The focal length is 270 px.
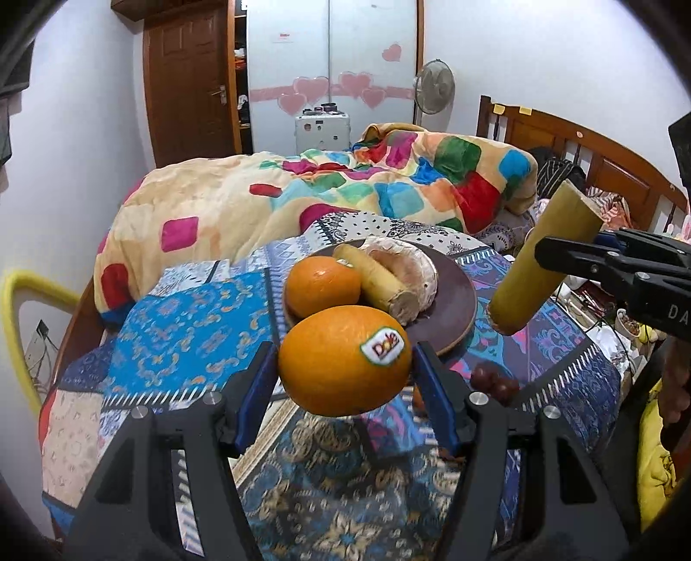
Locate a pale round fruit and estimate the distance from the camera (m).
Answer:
(410, 268), 0.256 m

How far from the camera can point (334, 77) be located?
1.608 metres

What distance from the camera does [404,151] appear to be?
2.776 feet

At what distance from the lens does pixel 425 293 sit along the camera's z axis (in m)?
0.240

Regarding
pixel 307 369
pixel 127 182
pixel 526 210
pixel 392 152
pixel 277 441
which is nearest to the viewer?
pixel 307 369

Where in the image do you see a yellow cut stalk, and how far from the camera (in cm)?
(380,281), 23.9 cm

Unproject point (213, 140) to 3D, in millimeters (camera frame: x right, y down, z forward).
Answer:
(-1268, -1317, 2050)

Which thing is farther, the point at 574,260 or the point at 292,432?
the point at 292,432

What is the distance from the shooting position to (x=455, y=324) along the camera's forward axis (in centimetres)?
22.4

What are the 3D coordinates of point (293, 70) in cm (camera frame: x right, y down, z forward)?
(-39.2, -154.5, 149.5)

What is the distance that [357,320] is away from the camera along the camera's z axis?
0.343 feet

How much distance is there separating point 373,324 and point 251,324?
0.610ft

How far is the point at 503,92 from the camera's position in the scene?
3.621 ft

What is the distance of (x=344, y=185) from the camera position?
64.9 cm

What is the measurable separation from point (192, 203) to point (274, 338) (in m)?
0.485

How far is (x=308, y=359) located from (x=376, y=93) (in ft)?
7.475

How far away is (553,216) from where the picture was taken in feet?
0.369

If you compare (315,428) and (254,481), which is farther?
(315,428)

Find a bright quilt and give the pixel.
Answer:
(328,194)

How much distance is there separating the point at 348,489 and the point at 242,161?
0.969 meters
